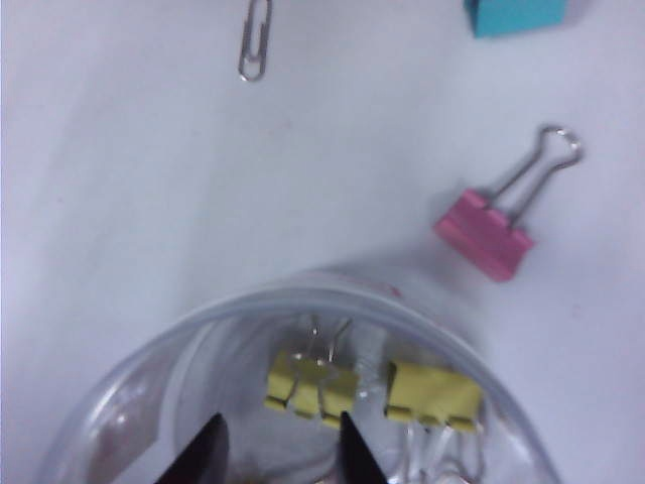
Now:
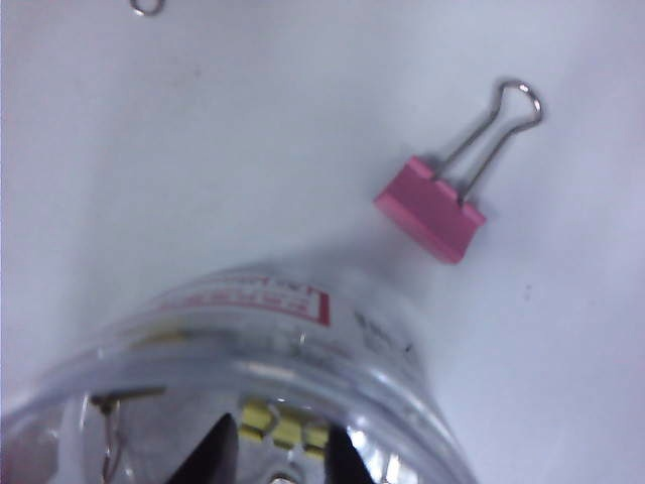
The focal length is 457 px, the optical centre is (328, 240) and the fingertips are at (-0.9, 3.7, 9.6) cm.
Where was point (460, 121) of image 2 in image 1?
[507, 159]
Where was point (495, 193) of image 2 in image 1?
[542, 219]
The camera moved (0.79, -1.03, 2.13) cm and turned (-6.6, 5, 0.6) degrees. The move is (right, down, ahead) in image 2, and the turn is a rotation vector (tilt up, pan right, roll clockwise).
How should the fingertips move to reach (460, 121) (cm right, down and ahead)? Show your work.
In image 1: (507, 159)
Lens distortion: small
With the camera's turn undone = (507, 159) rotated by (6.6, -5, -0.6) degrees = (465, 105)
Shift in y = 105 − 121 = -16 px
Pixels from centre = 105 − 240 = -135 px
Depth = (focal length × move down − pixels from centre × move ahead) ÷ shift = (457 × (-1.03) − (-135) × 2.13) ÷ (-16) = (-470.71 − (-287.55)) ÷ (-16) = -183.16 ÷ (-16) = 11.4 cm
Right of the camera = (x − centre x) × depth ÷ focal length = (460 − 328) × 11.4 ÷ 457 = 3.3 cm
Down from the camera = (y − centre y) × depth ÷ focal length = (121 − 240) × 11.4 ÷ 457 = -3.0 cm
From the fingertips = (right, down, depth) − fingertips = (3.3, -3.0, 11.4) − (-0.9, 3.7, 9.6) = (4.2, -6.7, 1.8) cm
Would the fingertips close on that exact spot? no
